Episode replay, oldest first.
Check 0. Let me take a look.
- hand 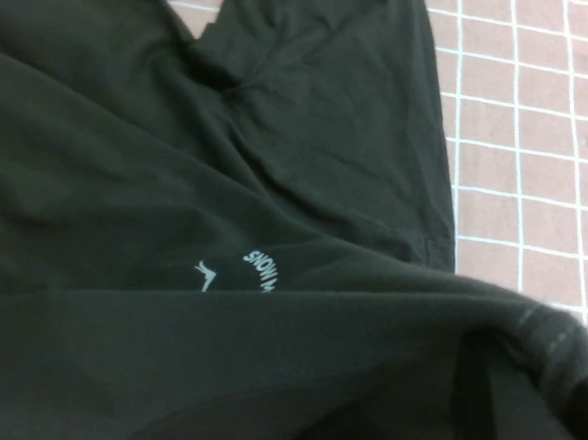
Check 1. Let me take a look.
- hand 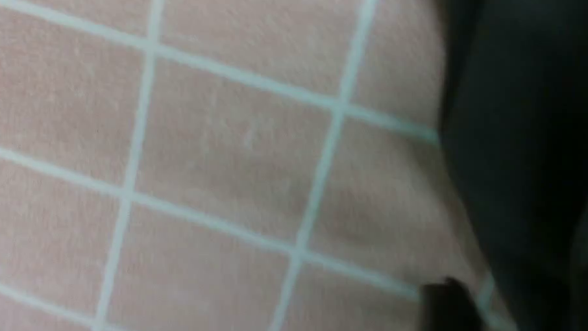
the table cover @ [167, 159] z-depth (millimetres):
158
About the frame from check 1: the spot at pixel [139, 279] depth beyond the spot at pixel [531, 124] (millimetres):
44
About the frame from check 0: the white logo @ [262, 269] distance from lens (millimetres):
380
